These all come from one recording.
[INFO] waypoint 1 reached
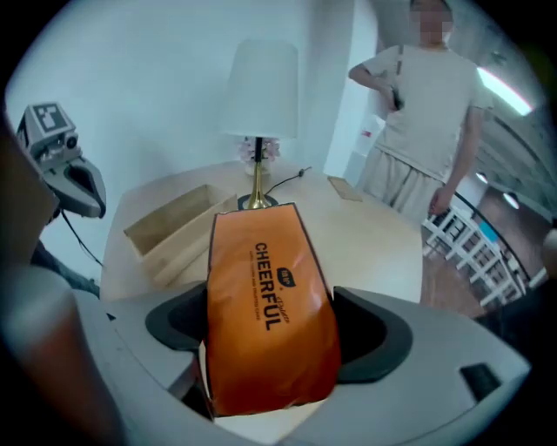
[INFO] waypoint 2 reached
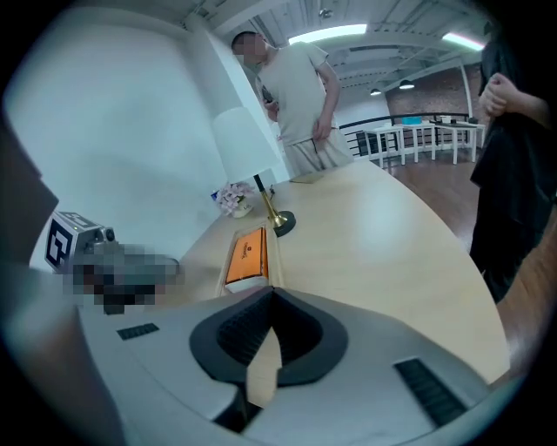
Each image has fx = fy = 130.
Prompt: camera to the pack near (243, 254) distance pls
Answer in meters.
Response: Close to 0.286 meters.

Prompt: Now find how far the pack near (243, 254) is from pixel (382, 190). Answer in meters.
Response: ~0.493 meters

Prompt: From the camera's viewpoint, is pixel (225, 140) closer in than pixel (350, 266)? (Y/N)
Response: N

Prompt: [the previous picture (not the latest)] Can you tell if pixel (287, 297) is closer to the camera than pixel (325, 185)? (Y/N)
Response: Y

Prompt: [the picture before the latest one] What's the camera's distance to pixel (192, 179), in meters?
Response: Estimated at 0.496 meters.

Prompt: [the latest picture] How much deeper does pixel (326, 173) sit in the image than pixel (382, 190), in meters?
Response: Looks like 0.330 meters.

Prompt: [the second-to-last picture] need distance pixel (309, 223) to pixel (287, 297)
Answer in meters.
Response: ~0.290 meters

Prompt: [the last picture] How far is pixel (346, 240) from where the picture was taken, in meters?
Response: The depth is 0.294 meters.

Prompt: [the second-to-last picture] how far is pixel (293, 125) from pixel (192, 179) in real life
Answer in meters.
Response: My estimate is 0.497 meters.

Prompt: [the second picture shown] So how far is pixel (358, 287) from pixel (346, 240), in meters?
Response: approx 0.122 meters

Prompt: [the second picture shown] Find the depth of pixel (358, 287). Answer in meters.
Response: It's 0.198 meters away.

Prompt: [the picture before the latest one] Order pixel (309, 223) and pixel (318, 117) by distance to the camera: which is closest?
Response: Pixel (309, 223), I think.

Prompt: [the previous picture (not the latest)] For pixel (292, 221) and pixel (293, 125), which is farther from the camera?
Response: Farther: pixel (293, 125)

